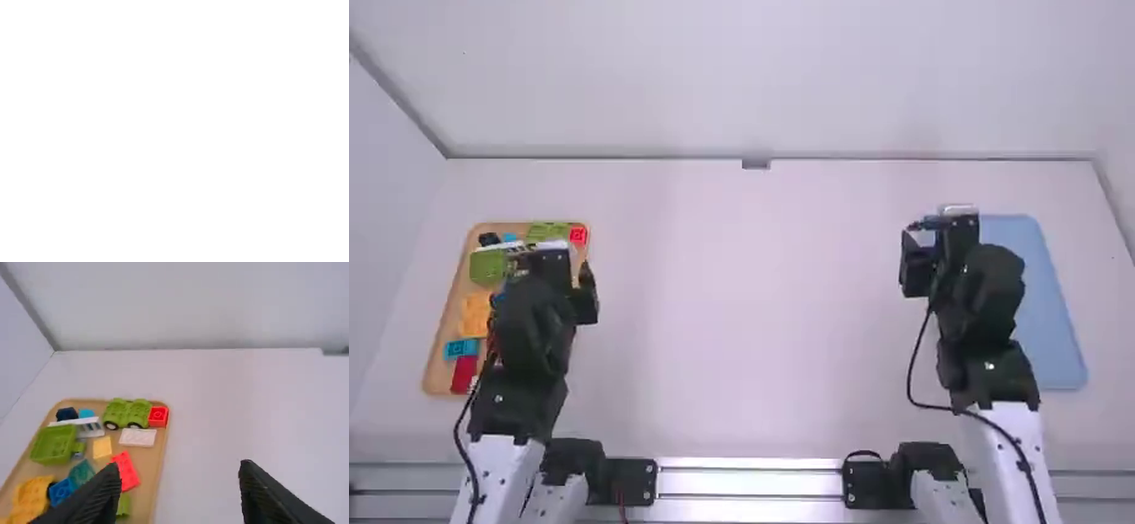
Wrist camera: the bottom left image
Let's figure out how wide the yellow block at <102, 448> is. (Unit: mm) Maybe 33 millimetres.
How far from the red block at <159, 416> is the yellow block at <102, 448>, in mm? About 114 millimetres apart.
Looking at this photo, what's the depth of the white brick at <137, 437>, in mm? That's 387 millimetres.
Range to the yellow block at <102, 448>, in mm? It's about 373 millimetres away.
